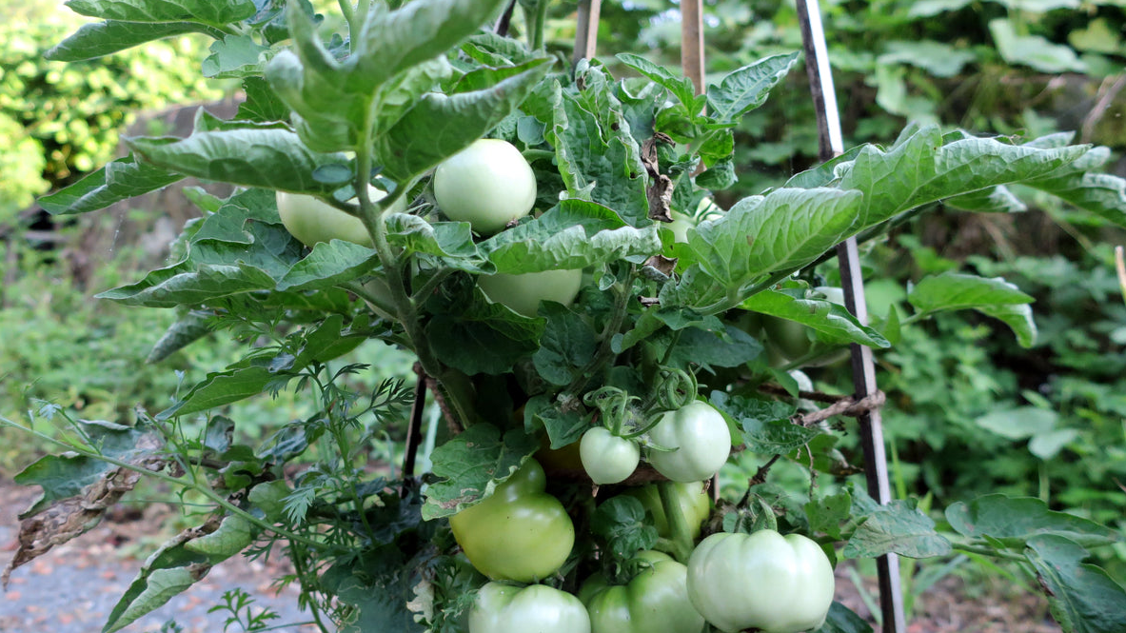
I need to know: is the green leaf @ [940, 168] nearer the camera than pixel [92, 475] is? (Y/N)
Y.

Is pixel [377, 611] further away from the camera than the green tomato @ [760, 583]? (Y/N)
Y.

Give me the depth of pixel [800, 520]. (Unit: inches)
21.5 in.

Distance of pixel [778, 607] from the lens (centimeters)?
46.7 cm.

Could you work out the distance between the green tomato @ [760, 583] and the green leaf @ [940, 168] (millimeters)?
214 mm.

